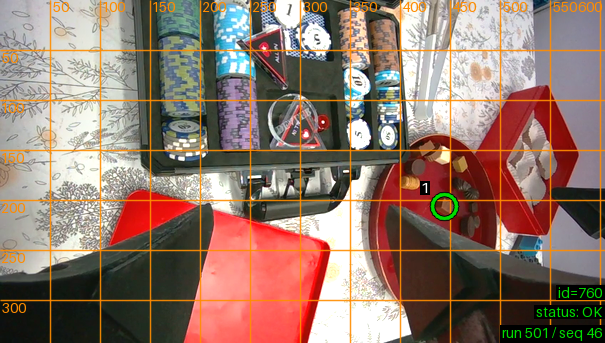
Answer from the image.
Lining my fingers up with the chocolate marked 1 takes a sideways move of 24 centimeters right.
